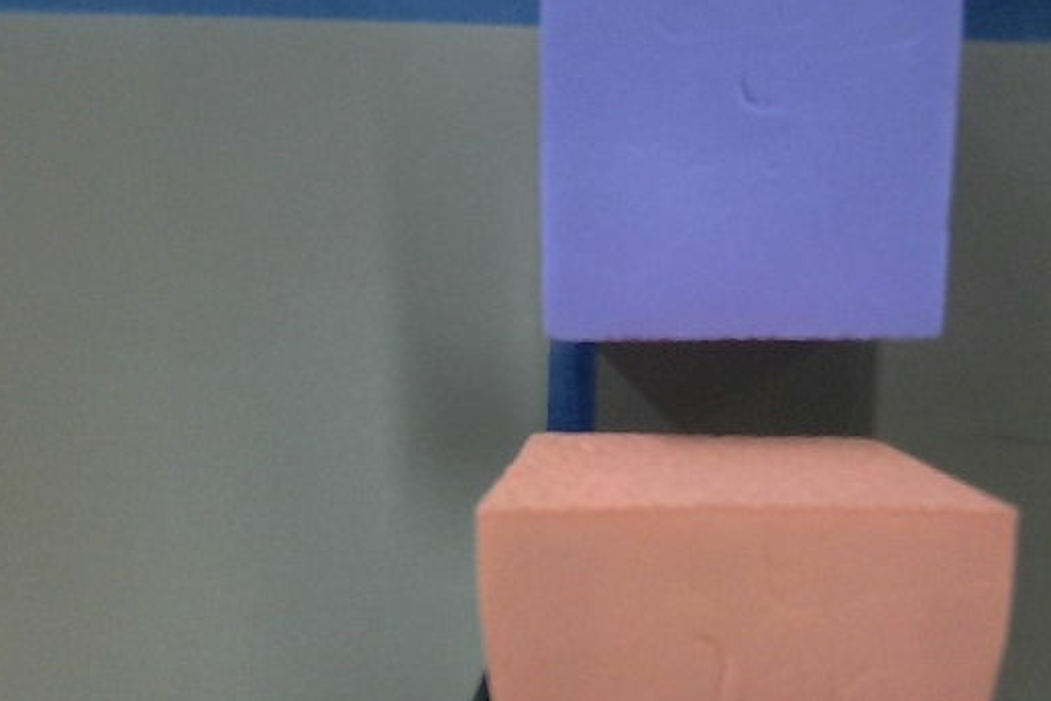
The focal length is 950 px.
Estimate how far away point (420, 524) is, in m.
0.211
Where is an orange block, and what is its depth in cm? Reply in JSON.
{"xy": [740, 661], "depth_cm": 10.9}
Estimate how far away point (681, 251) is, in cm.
14.0
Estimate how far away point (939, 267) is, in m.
0.139
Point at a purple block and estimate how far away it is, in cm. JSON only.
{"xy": [750, 141], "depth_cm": 13.7}
